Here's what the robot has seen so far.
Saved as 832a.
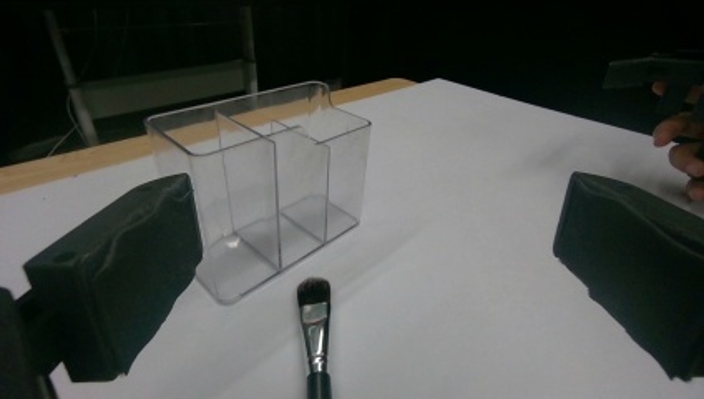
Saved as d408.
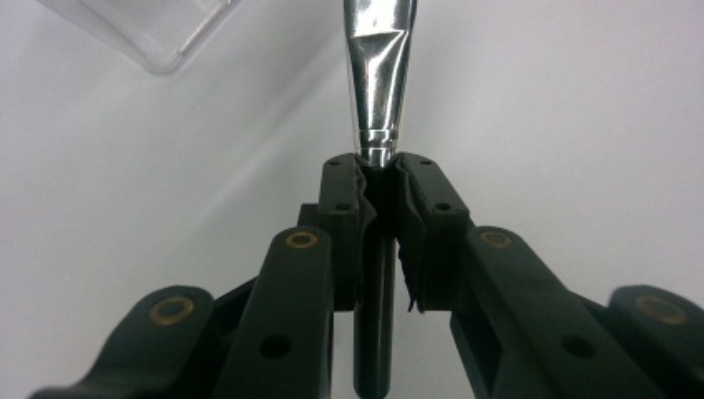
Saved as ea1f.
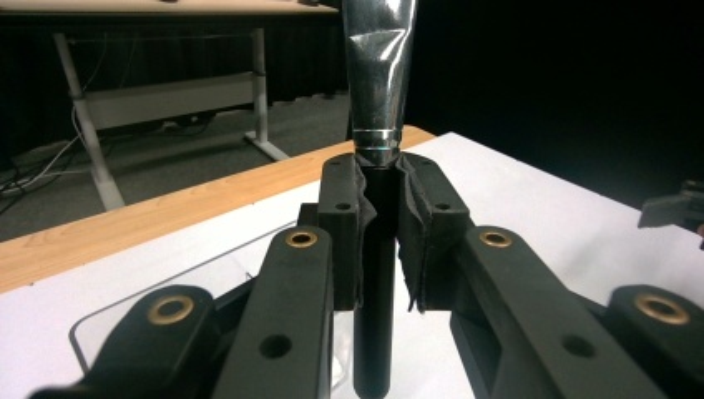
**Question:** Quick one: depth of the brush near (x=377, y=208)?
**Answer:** About 9.4 centimetres.

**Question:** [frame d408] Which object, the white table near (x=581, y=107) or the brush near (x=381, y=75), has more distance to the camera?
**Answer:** The white table.

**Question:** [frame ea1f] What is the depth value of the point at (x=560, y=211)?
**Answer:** About 45.5 centimetres.

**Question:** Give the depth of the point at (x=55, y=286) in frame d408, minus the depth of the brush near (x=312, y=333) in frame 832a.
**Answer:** -5.7 centimetres.

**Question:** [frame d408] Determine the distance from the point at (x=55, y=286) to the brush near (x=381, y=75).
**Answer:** About 15.0 centimetres.

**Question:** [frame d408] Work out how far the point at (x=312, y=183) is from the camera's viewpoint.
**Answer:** About 14.5 centimetres.

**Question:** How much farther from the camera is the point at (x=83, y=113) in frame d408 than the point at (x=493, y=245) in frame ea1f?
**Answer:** 6.7 centimetres.

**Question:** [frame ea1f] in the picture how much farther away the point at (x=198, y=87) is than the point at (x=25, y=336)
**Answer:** About 137.1 centimetres.

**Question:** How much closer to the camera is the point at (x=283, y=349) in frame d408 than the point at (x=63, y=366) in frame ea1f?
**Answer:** 18.6 centimetres.

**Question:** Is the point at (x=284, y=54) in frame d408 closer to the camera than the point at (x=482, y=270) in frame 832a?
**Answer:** Yes.

